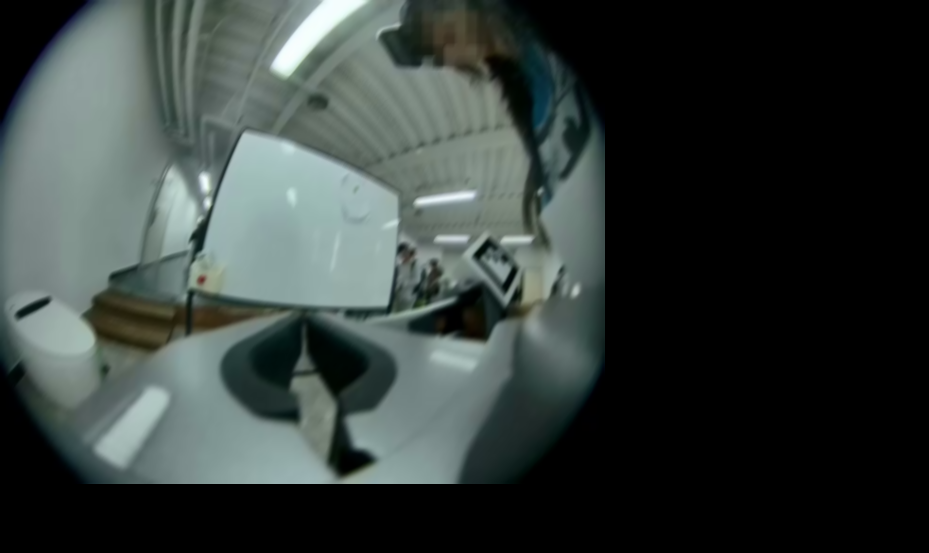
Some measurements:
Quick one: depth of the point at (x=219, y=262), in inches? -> 23.6 in
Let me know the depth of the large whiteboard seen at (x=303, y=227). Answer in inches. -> 29.1 in
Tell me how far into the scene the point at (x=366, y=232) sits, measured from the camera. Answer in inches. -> 34.2 in
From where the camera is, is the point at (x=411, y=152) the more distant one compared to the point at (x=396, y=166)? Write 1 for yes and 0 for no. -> 0
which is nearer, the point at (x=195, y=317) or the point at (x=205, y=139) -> The point at (x=195, y=317)
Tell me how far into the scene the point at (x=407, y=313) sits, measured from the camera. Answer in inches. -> 3.7 in
